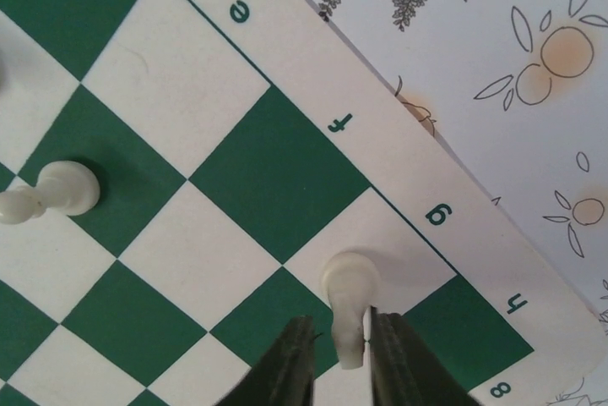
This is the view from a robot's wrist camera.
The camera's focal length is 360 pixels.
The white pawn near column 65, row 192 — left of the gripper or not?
yes
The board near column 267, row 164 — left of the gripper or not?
yes
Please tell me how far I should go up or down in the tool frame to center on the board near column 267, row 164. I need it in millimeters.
The up/down move of the end effector in its own frame that lines it up with the board near column 267, row 164 is 39 millimeters up.
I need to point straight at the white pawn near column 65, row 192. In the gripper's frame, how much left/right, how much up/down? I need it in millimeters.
It's 78 millimeters to the left and 33 millimeters up.
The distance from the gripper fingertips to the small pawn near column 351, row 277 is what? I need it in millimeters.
17 millimeters away.
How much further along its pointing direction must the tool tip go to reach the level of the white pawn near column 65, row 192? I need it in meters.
Approx. 0.016 meters.
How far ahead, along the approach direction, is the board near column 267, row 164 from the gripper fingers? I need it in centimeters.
2.3 centimeters.
